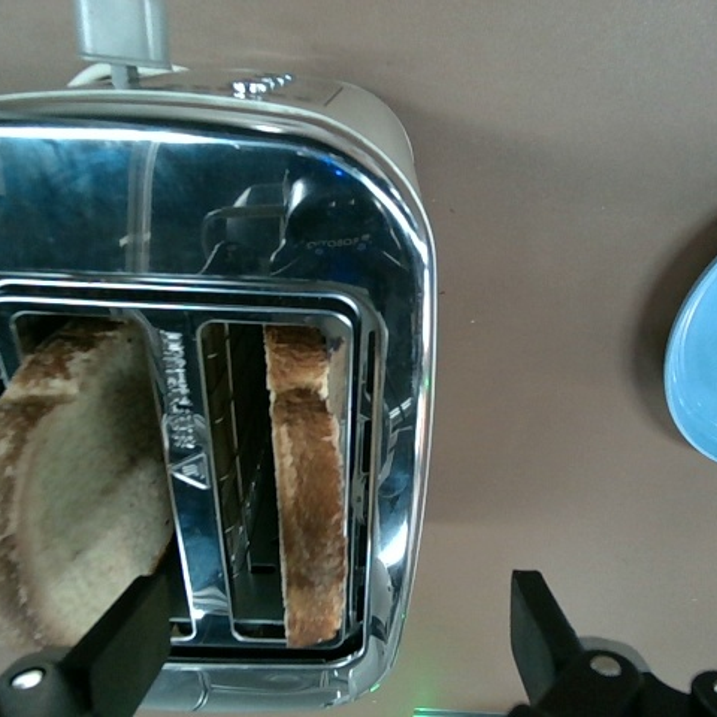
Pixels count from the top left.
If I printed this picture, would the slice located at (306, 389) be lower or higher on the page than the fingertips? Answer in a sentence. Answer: In the picture, the slice located at (306, 389) appears higher than the fingertips.
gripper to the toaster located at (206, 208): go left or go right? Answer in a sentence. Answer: I'm going with left.
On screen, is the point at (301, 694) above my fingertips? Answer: No.
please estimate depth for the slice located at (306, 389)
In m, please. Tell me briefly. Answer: Looks like 0.161 m.
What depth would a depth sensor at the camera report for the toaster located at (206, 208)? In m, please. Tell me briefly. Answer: Roughly 0.144 m.
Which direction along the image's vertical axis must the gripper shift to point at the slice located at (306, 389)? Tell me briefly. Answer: Up, in the image.
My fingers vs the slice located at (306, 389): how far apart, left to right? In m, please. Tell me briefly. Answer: Best guess: 0.010 m to the left.
